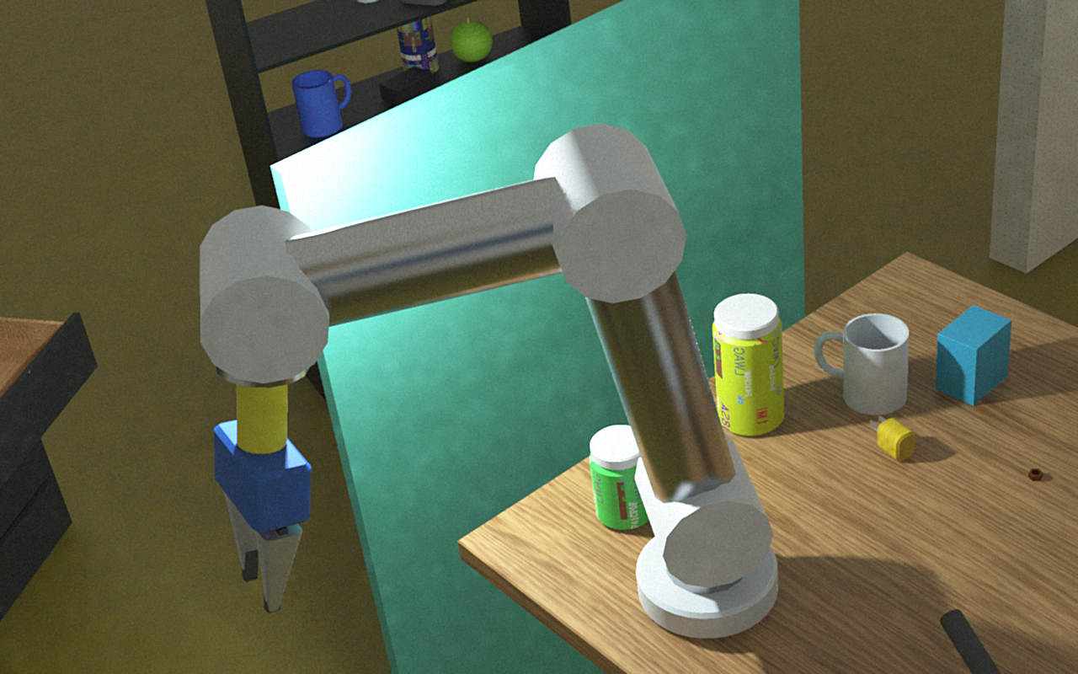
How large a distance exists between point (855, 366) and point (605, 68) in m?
0.45

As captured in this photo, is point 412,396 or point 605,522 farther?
point 412,396

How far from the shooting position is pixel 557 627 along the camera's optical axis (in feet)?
5.33

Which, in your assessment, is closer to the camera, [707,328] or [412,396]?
[412,396]

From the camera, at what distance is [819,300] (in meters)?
3.20

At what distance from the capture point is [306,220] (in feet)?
5.46

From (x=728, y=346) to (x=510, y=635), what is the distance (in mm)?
626

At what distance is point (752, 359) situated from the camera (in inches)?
68.49

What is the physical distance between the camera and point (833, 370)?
1.85 meters

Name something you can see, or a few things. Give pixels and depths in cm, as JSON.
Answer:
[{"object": "mug", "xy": [871, 362], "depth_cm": 177.4}, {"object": "block", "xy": [973, 355], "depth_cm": 177.1}]

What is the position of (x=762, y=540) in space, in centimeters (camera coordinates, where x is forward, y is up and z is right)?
(151.7, -19.2, 21.1)

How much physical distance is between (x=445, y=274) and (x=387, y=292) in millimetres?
51

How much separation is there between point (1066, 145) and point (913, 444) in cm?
156.2

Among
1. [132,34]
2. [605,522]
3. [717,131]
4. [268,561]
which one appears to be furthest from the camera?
[132,34]

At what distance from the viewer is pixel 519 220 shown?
131.8 centimetres

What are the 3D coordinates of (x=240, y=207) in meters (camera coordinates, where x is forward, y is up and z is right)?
(3.761, 0.302, -0.698)

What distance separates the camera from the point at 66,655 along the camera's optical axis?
8.619ft

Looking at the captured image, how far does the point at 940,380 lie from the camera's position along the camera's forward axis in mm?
1828
